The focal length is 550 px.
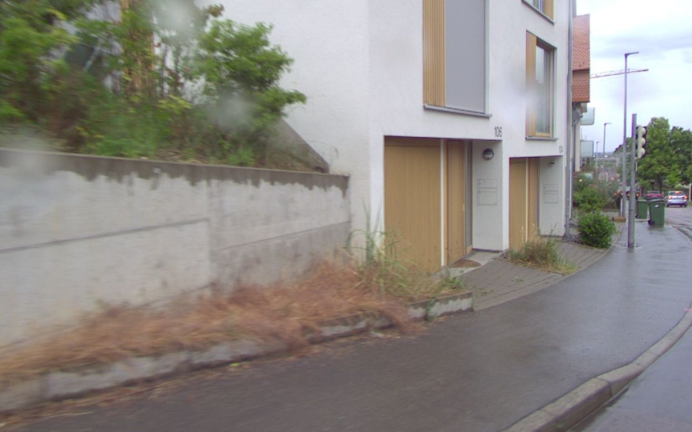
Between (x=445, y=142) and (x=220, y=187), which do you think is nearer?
(x=220, y=187)

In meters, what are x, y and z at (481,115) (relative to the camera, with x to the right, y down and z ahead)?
(2.47, -1.78, 10.24)

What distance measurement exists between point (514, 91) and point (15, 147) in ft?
33.4

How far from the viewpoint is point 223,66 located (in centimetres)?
577

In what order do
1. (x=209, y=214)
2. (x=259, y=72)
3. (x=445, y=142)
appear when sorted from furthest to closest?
(x=445, y=142) → (x=259, y=72) → (x=209, y=214)

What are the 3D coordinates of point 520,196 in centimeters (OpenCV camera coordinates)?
(415, -45, 1349)

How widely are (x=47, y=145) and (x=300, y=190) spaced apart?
9.37 ft

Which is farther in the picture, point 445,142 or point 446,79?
point 445,142

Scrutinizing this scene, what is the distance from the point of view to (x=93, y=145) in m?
4.53

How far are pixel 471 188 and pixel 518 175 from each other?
192 cm

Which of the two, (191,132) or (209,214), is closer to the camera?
(209,214)

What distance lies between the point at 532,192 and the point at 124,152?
12.3 metres

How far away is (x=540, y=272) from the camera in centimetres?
1017

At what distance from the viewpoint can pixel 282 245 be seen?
5939mm

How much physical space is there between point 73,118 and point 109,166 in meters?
0.82

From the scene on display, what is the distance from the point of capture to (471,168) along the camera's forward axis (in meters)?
11.8

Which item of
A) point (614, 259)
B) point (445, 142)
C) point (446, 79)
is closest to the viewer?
point (446, 79)

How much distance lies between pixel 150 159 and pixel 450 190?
652 cm

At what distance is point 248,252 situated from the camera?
5.46 meters

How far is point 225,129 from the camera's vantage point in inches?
245

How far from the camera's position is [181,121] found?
642cm

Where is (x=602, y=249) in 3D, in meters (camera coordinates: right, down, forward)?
(6.62, 0.82, 14.85)

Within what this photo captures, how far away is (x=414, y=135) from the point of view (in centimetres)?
843
